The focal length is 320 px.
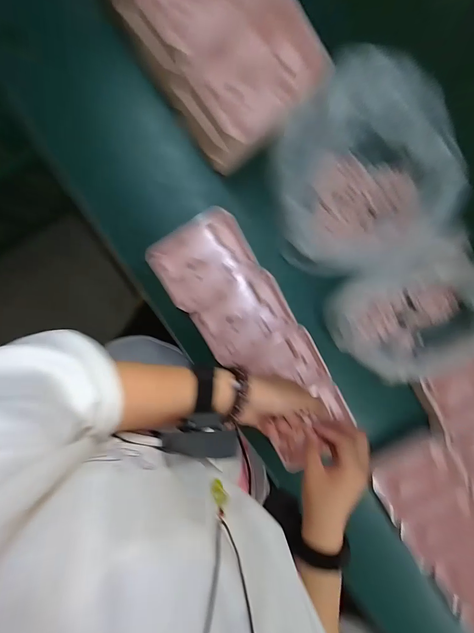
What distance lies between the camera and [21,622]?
96 mm

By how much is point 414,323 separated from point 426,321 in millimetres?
15

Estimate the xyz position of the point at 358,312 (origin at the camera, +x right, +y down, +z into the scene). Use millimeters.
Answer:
(179, -3, 494)

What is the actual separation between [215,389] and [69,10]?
0.56 metres

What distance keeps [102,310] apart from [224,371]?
108.9 centimetres

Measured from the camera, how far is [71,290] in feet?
3.95

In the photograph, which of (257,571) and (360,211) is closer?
(257,571)

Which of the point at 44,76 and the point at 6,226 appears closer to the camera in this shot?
the point at 44,76

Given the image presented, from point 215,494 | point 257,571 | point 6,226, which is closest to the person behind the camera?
point 257,571

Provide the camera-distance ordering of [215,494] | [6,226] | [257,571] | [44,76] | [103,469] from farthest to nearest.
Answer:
[6,226]
[44,76]
[215,494]
[257,571]
[103,469]

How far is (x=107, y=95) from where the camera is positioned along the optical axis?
52.9 centimetres

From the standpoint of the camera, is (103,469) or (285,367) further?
(285,367)

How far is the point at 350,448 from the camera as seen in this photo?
1.103 ft

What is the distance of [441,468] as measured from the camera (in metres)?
0.52

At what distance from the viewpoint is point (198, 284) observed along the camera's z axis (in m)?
0.48

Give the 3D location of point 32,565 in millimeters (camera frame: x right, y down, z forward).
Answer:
(-80, 98, 111)

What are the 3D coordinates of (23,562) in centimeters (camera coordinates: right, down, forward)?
(-8.3, 9.6, 11.0)

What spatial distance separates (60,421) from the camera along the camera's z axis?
7.83 inches

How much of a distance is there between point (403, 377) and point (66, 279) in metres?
1.17

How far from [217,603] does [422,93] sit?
524 mm

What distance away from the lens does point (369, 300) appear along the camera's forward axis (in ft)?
1.61

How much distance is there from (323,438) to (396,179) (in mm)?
367

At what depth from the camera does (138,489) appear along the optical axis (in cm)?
18.5
